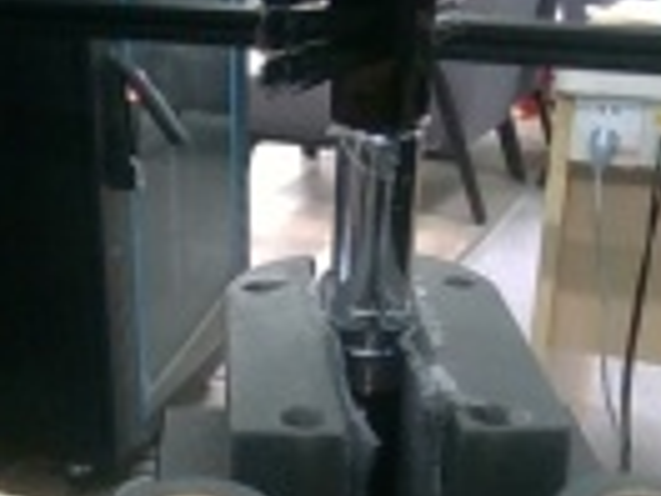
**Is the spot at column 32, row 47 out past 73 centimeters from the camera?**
Yes.

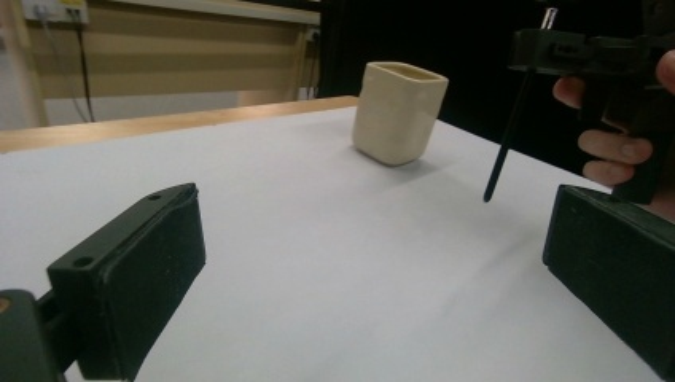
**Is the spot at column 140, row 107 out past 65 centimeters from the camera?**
Yes.

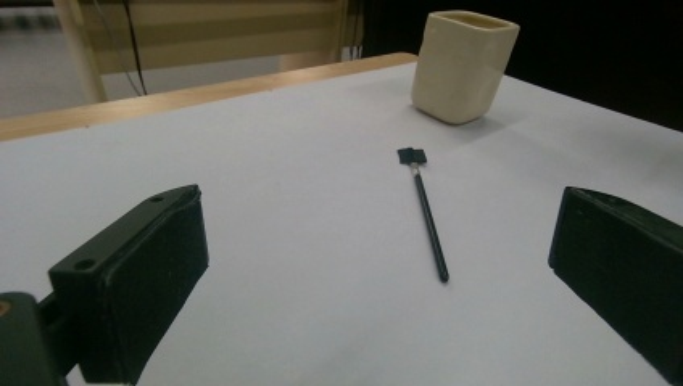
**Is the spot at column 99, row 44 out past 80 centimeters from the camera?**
Yes.

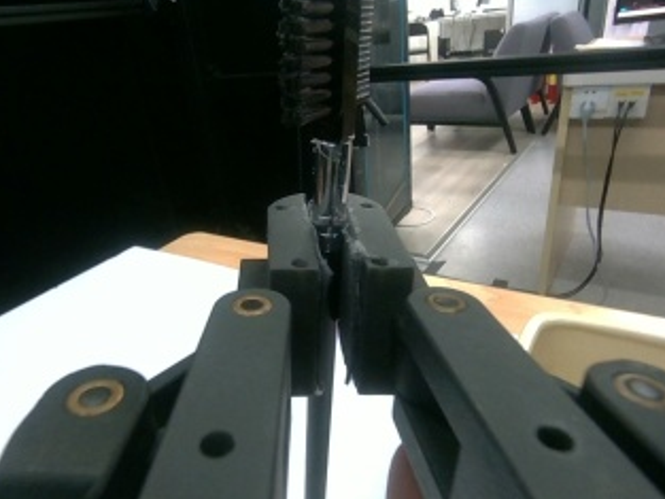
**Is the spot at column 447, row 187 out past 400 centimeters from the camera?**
No.

